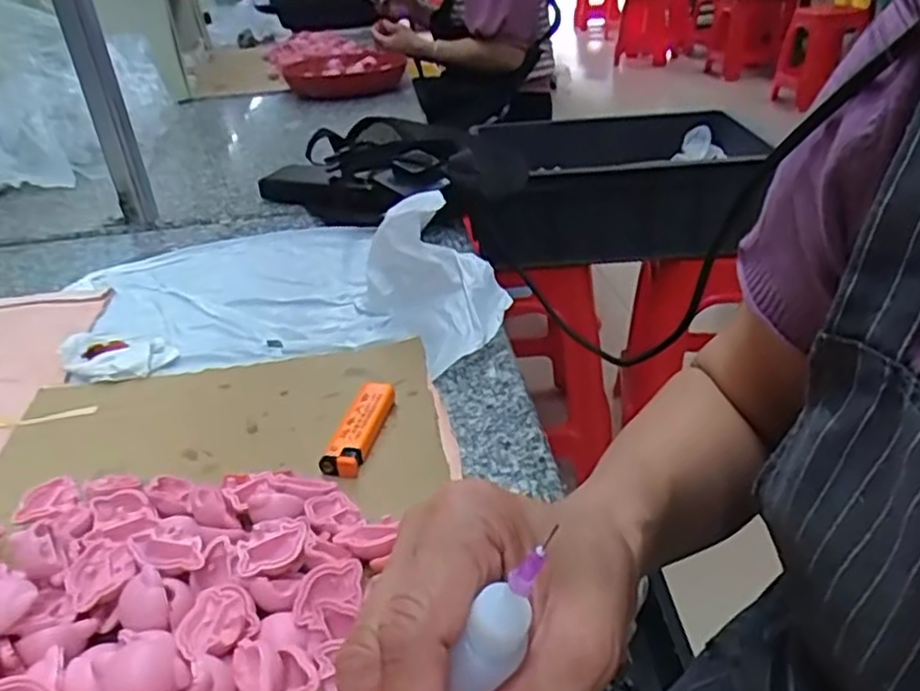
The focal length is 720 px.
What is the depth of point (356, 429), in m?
0.438
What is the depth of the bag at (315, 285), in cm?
62.1
